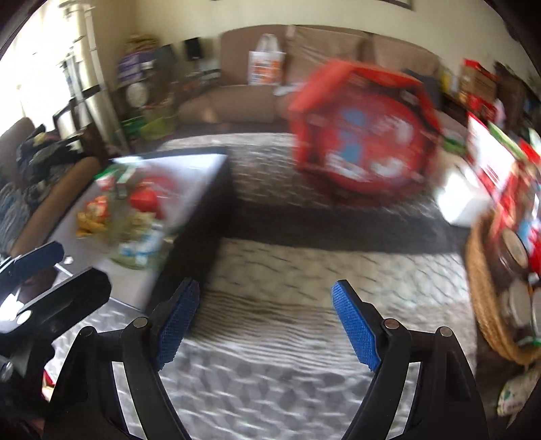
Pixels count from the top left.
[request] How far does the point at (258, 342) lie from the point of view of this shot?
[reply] 229 millimetres
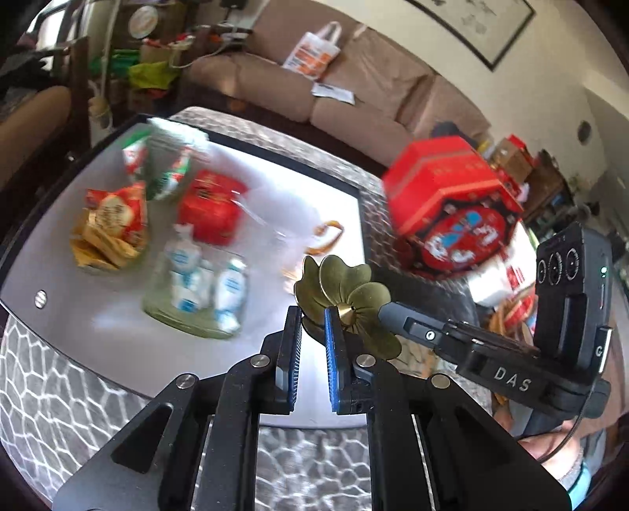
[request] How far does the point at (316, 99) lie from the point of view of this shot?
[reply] 955 millimetres
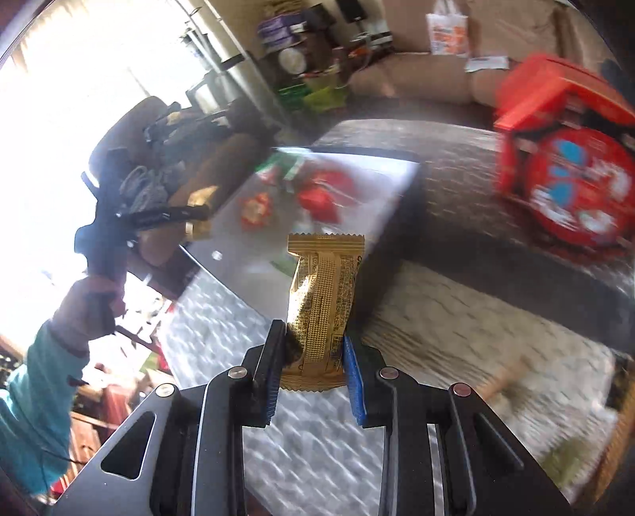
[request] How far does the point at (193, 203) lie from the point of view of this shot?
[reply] 304 millimetres
